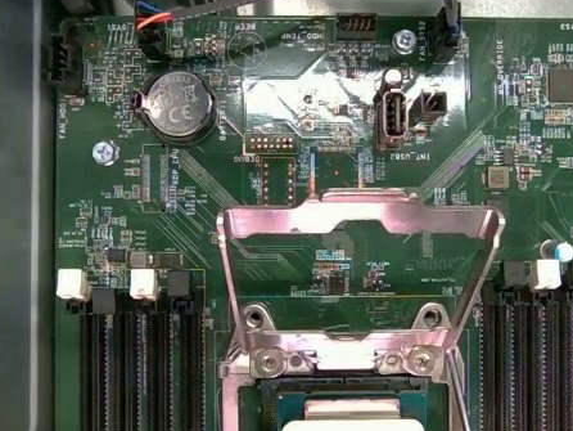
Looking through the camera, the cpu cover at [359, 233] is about sixteen centimetres away.
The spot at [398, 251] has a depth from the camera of sixteen centimetres.
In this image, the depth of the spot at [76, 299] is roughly fifteen centimetres.
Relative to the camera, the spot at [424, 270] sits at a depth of sixteen centimetres.
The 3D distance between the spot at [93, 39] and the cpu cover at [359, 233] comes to ten centimetres.
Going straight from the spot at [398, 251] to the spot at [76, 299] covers ten centimetres.
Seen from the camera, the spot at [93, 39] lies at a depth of seventeen centimetres.
